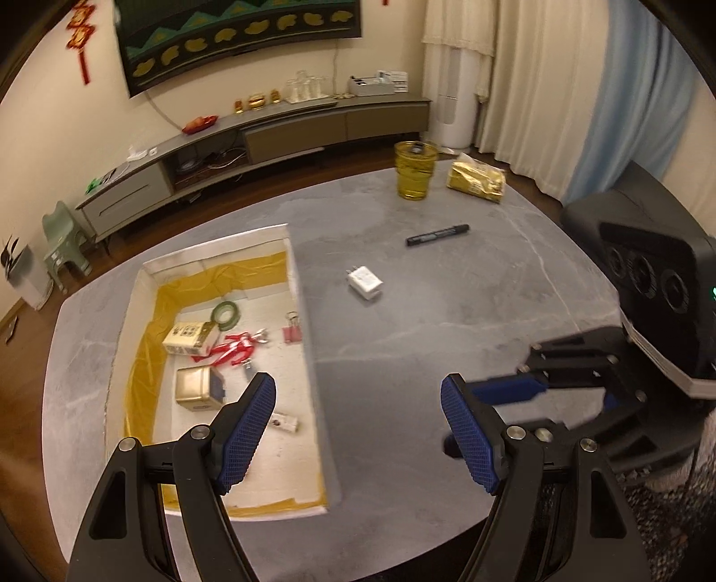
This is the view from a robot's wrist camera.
Give me the depth of the box near (304, 340).
A) 0.058 metres
B) 0.147 metres
C) 0.092 metres
D) 0.234 metres
D)
what depth is the surface at (283, 297) at
A) 0.406 metres
B) 1.829 metres
C) 0.861 metres
D) 3.883 metres
A)
Would you say the surface at (198, 239) or the surface at (203, 206) is farther from the camera?
A) the surface at (198, 239)
B) the surface at (203, 206)
B)
Distance from camera: which is greater, the surface at (199, 278) or the surface at (143, 221)?
A) the surface at (199, 278)
B) the surface at (143, 221)
B)
Depth to the surface at (548, 116), please.
A) 1.077 metres
B) 2.249 metres
C) 9.810 metres
D) 4.697 metres
A)
Tell me the distance from the viewpoint to the surface at (357, 450).
A) 2.608 metres
B) 1.237 metres
C) 0.278 metres
D) 0.586 metres
C)
Estimate the distance that separates the box near (304, 340) and the surface at (198, 239).
A) 0.629 metres
B) 0.440 metres
B)
